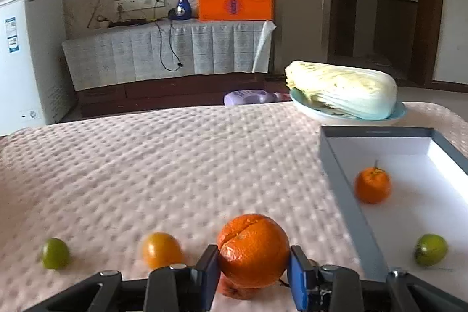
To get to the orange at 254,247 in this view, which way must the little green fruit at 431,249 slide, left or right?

left

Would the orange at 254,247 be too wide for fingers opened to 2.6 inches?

no

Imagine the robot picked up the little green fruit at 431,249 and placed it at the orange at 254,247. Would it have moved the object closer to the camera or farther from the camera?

closer

